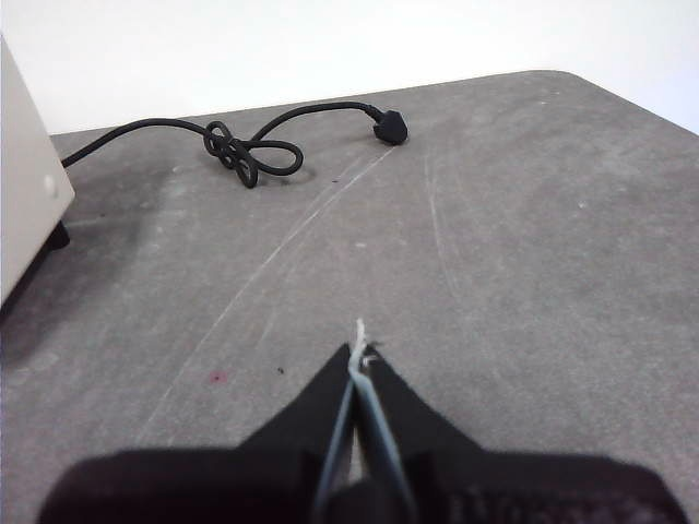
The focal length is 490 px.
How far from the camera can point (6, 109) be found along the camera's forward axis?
34.1 cm

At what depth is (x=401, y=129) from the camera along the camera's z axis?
0.532 meters

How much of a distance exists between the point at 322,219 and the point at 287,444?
34.7cm

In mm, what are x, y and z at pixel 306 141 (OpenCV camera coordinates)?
(-60, -139, 574)

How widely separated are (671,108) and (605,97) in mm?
247

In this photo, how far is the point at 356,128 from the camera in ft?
1.951

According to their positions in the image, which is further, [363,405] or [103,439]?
[103,439]

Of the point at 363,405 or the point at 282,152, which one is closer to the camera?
the point at 363,405

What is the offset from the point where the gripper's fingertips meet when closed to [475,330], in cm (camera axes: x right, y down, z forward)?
(7.0, 1.6, 16.0)

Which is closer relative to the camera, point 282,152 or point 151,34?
point 282,152

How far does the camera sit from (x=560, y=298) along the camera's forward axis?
0.311m

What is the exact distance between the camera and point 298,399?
0.312ft

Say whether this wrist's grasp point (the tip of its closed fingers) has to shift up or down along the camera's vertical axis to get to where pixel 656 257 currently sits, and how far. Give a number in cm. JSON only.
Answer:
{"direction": "up", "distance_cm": 2.8}

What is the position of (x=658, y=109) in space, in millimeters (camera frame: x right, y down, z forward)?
(466, -235, 769)

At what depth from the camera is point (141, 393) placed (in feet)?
0.904

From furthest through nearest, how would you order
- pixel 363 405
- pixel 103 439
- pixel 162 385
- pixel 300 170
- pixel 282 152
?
pixel 282 152
pixel 300 170
pixel 162 385
pixel 103 439
pixel 363 405

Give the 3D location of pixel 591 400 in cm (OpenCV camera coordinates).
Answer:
(11.6, 7.0, 24.7)

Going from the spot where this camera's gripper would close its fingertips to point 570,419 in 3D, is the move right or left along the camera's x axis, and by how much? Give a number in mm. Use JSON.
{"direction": "right", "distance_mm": 103}

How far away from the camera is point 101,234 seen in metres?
0.432

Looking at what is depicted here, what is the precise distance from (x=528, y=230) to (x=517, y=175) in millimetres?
98

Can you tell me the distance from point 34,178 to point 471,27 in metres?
0.569

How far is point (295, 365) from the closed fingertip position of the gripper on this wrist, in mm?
157

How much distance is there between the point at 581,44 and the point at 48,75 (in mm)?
731

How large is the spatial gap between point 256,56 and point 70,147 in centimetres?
26.6

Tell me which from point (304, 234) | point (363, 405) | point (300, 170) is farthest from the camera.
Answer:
point (300, 170)

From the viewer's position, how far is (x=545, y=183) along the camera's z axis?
0.436 metres

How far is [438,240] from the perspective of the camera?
14.83 inches
